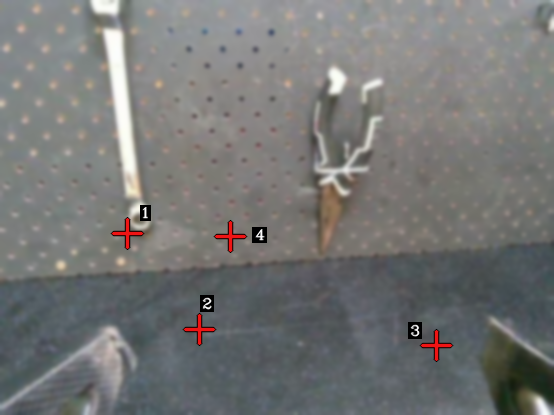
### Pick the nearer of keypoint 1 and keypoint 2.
keypoint 2

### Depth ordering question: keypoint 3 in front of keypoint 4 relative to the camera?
yes

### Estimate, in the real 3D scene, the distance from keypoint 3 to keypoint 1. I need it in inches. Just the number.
10.9

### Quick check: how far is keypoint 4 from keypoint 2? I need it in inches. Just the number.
3.6

